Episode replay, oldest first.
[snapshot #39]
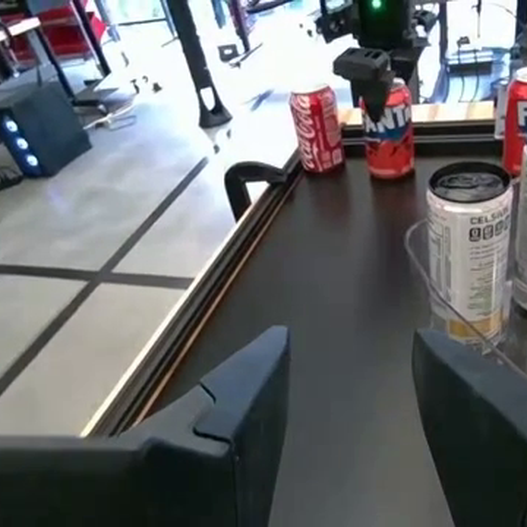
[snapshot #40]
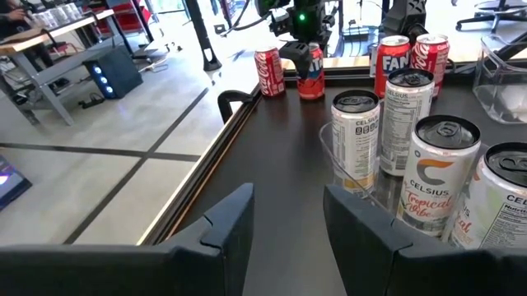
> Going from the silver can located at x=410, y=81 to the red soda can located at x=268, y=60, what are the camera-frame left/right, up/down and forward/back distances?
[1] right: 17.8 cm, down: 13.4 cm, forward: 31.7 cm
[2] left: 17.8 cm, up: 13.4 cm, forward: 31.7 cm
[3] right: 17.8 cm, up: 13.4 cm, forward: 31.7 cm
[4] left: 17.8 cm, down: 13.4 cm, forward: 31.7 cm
2
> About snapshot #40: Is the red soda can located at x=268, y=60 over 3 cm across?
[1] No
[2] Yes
2
